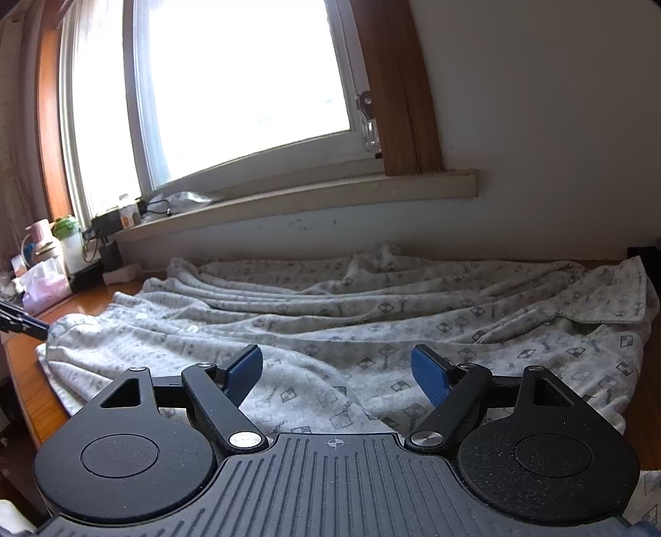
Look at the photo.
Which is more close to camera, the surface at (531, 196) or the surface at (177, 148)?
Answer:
surface at (531, 196)
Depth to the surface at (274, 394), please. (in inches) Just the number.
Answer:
7.5
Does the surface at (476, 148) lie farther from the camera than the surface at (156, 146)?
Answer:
nope
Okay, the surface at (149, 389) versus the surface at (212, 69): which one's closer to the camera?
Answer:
surface at (149, 389)
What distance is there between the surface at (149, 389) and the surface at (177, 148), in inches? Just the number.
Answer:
29.4
